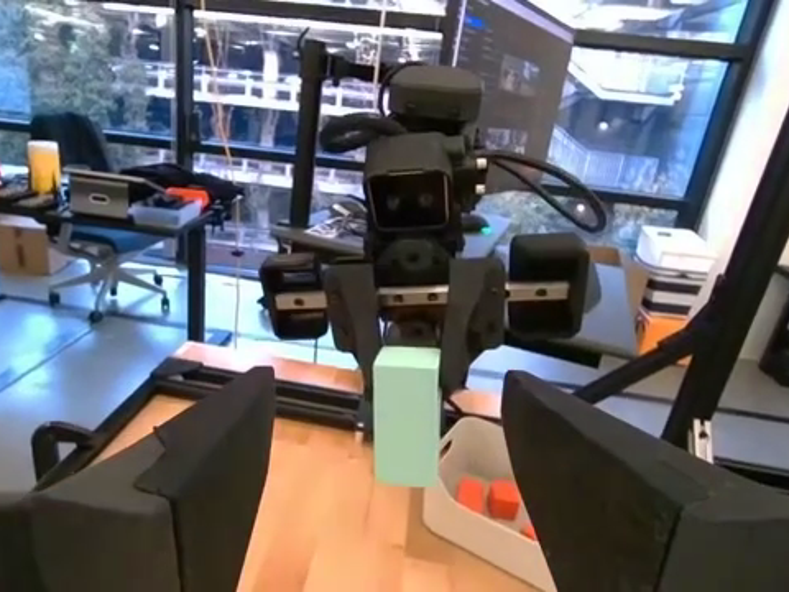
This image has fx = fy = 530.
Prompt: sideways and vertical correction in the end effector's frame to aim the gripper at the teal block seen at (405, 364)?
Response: 1.9 centimetres right, 5.6 centimetres down.

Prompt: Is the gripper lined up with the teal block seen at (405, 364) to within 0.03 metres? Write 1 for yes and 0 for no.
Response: 0

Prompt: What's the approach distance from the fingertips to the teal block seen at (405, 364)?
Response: 12.6 centimetres.

